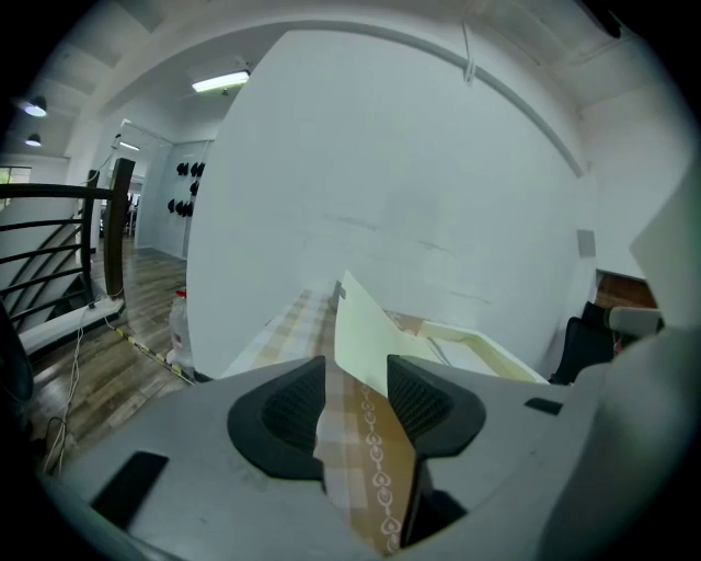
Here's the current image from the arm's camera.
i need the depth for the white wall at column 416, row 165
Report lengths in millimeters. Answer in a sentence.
The camera is separated from the white wall at column 416, row 165 by 522 mm.
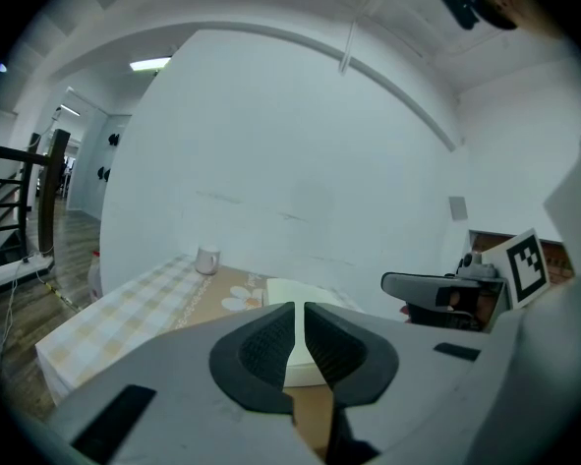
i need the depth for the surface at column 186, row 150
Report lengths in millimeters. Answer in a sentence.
The camera is separated from the surface at column 186, row 150 by 533 mm.
